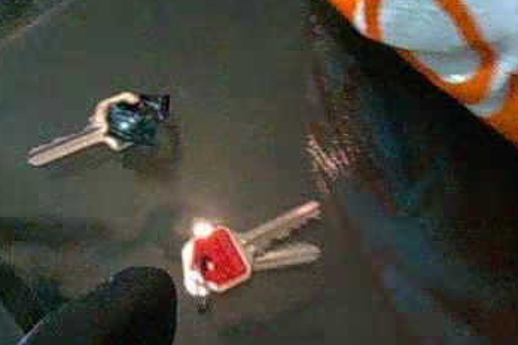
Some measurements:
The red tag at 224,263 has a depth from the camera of 187 millimetres.
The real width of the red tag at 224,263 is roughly 14 millimetres.
